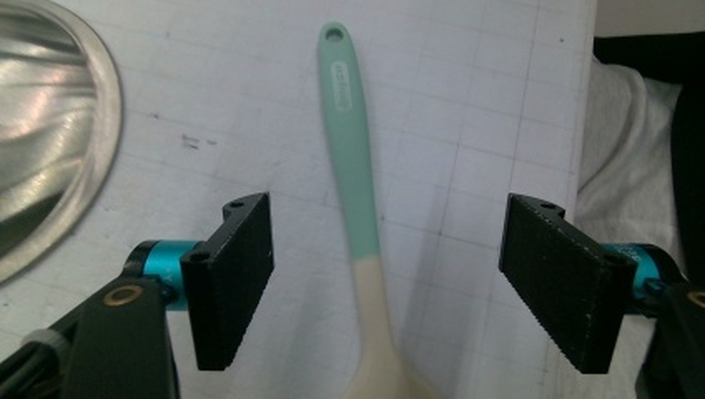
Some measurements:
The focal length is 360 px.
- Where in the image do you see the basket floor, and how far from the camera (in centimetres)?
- I can't tell, because I don't see any basket floor.
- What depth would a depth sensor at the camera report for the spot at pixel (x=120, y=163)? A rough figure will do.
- ~15 centimeters
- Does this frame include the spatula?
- yes
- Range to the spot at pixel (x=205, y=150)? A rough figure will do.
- ~15 centimeters
